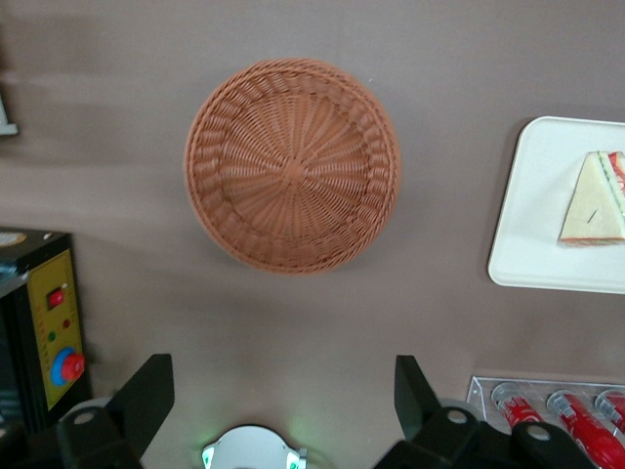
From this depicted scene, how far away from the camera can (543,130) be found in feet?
1.792

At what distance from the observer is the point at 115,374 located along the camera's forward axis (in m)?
0.685

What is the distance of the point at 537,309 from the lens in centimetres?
64.3

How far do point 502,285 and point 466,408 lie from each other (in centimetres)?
58.9

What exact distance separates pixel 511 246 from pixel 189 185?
500 millimetres

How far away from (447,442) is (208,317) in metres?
0.599

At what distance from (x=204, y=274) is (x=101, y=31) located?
371 mm

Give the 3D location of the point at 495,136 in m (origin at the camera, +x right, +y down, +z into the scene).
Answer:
(0.264, -0.151, 0.551)

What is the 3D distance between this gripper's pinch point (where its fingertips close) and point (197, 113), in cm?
41.2

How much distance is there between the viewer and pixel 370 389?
69.5 centimetres

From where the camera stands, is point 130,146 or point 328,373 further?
point 328,373

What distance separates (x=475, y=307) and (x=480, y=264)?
3.11 inches

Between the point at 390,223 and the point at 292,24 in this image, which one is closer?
the point at 292,24

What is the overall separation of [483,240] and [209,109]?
45.5cm

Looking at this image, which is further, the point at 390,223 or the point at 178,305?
the point at 178,305

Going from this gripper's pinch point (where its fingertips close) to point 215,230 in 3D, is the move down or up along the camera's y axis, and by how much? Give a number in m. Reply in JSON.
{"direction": "up", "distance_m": 0.066}

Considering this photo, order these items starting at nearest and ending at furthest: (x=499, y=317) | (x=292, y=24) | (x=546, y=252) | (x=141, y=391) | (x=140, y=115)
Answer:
(x=141, y=391), (x=292, y=24), (x=140, y=115), (x=546, y=252), (x=499, y=317)

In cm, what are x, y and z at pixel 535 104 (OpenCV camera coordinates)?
(31.5, -19.3, 53.7)

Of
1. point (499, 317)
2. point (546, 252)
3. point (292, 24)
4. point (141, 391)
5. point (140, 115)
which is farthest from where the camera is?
point (499, 317)

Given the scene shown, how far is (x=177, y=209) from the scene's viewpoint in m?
0.586

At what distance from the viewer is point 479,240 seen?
60.3 centimetres

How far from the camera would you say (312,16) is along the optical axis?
1.643 feet

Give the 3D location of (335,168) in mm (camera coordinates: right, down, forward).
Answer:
(29, -103, 549)

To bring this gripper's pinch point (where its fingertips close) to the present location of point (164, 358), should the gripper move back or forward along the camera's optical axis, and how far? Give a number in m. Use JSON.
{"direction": "back", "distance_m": 0.022}

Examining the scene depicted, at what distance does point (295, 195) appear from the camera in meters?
0.565

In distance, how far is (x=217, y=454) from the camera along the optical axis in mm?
686

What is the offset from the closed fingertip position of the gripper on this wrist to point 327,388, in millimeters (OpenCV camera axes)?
(35, 221, 531)
